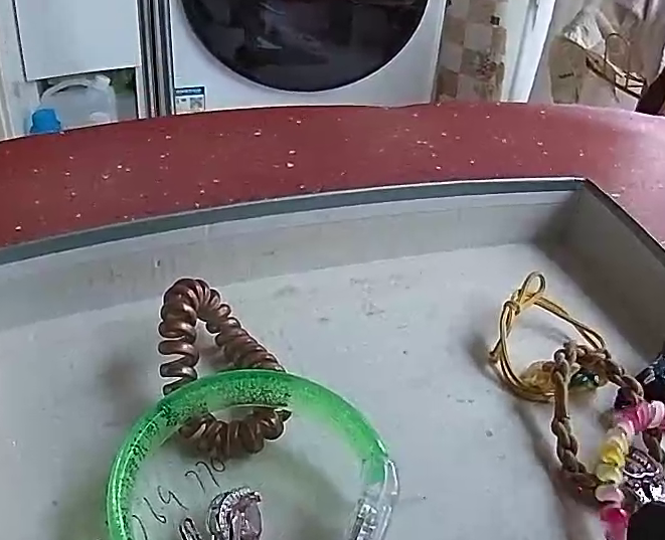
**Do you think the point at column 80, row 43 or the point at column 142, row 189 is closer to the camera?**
The point at column 142, row 189.

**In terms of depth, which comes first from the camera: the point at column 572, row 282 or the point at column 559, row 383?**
The point at column 559, row 383.

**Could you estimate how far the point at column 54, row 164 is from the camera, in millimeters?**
315 mm.

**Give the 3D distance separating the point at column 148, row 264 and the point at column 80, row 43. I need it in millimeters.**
1082 mm.

